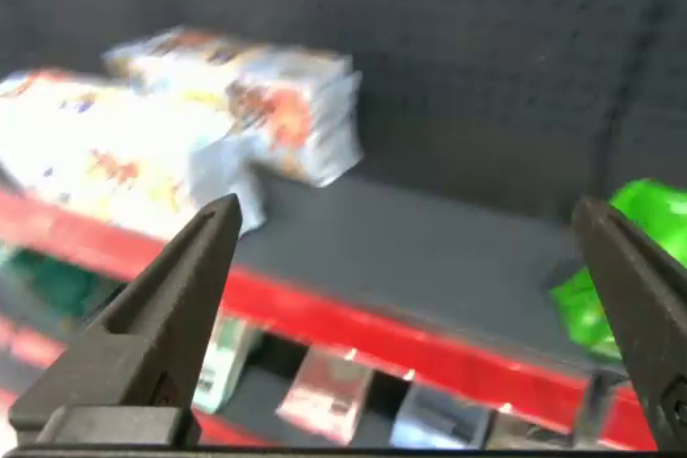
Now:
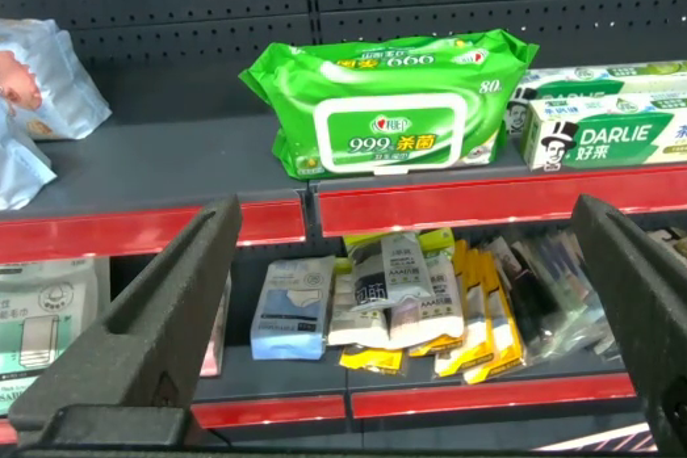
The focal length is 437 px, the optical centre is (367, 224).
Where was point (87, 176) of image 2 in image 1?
[324, 244]
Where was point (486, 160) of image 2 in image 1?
out of view
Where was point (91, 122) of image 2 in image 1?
[337, 170]
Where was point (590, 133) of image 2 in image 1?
out of view
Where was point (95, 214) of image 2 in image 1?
[328, 304]
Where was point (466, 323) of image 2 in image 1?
out of view
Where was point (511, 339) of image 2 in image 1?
out of view
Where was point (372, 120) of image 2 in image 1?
out of view
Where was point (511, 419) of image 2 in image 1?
out of view
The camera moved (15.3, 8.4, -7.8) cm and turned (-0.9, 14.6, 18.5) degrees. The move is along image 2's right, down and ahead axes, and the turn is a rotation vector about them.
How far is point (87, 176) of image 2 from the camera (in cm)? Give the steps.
Match in image 1: (324, 244)
Lens distortion: small
Without the rotation = (324, 244) rotated by (0.9, -14.6, -18.5) degrees = (216, 270)
Shift in x = 216 - 87 = 129 px
Pixels from centre = 216 - 367 = -151 px
Depth = (focal length * move right - pixels from centre * move ahead) / shift = (437 * 15.3 - (-151) * (-7.8)) / 129 = (6686.1 - 1177.8) / 129 = 5508.3 / 129 = 42.7 cm
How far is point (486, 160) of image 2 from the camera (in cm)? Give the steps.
Match in image 1: out of view, so can't triangulate
Depth by eye ≈ 38.0 cm
